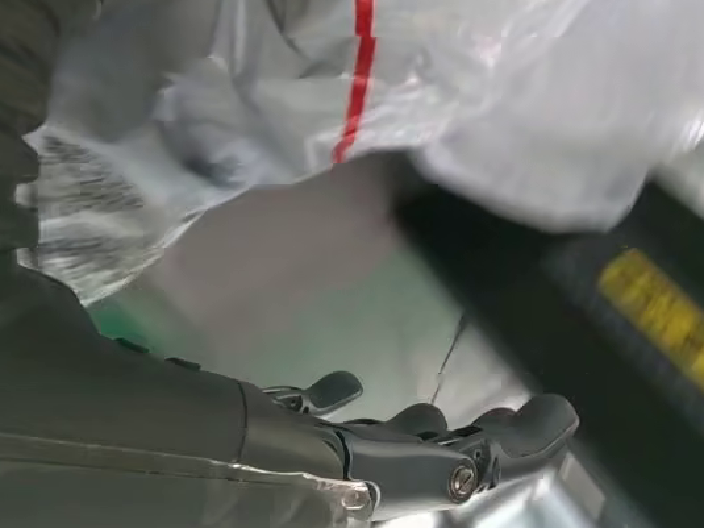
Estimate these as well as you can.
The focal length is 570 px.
How far does the yellow label lie from the point of view of this shot (cm)? A rough figure will do. It may not be in the frame, in which case answer 'N/A'.
25
